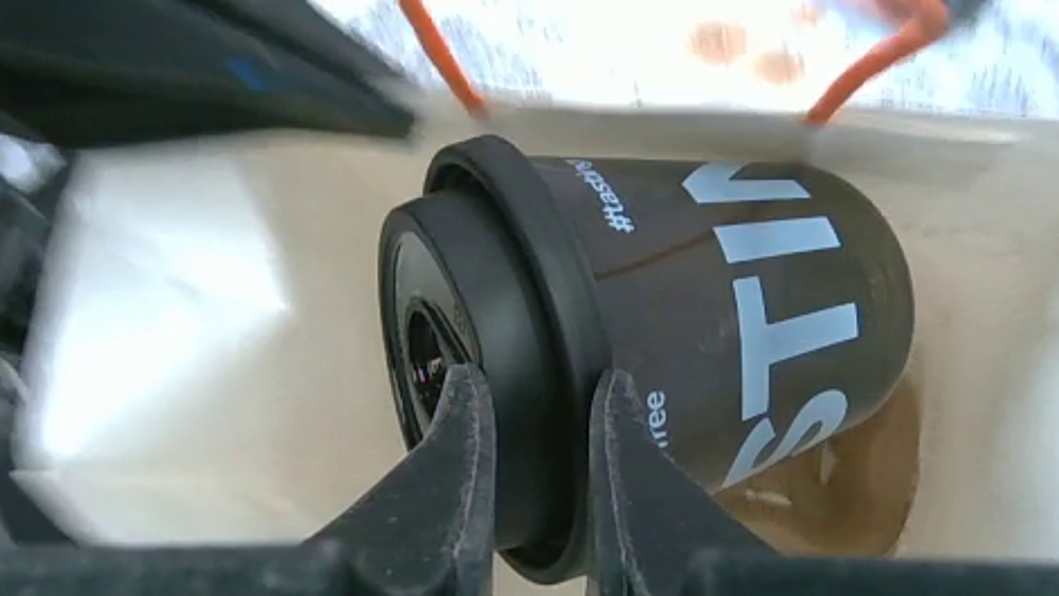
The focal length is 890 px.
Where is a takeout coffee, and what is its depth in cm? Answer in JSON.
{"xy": [745, 286], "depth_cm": 16.4}
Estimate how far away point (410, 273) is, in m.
0.167
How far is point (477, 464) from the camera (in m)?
0.103
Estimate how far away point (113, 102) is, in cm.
17.5
